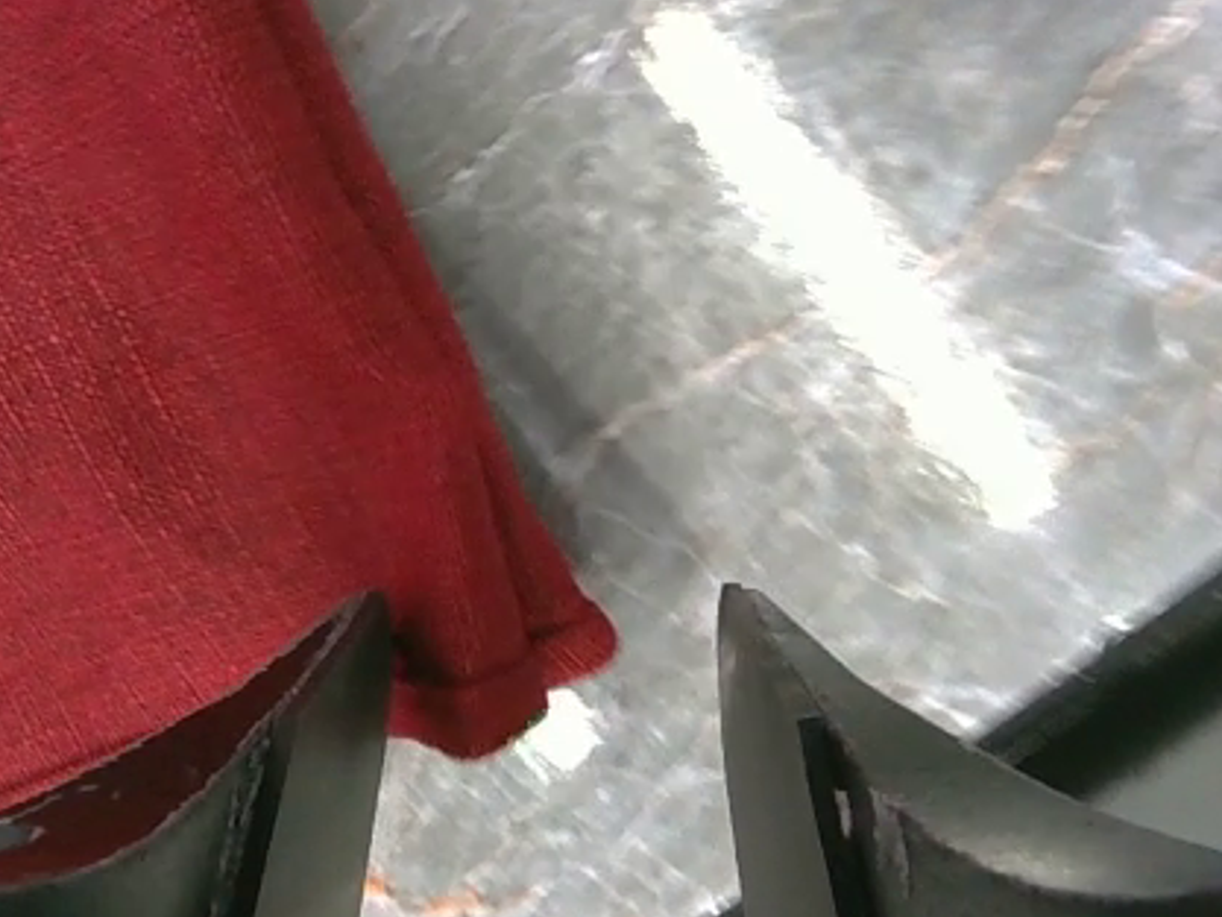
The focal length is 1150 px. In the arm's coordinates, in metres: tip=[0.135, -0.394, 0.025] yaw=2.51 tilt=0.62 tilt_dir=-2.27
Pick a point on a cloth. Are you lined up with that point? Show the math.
Cloth: pixel (42, 373)
Spot straight below the gripper: (549, 599)
Offset right in the picture ~ -0.064 m
Offset up in the picture ~ 0.032 m
Picture right, in the arm's axes = (cos(yaw), sin(yaw)) = (cos(2.51), sin(2.51)) = (-0.807, 0.590)
Picture up, in the arm's axes = (-sin(yaw), cos(yaw)) = (-0.590, -0.807)
Move = offset right * picture right + offset up * picture up = -0.064 * (-0.807, 0.590) + 0.032 * (-0.590, -0.807) = (0.033, -0.064) m
Goal = tip + move = (0.135, -0.394) + (0.033, -0.064) = (0.168, -0.458) m
Distance to move = sqrt(0.033**2 + (-0.064)**2) = 0.072 m
Lined up (within 0.02 m)? 0.072 >= 0.02, so no
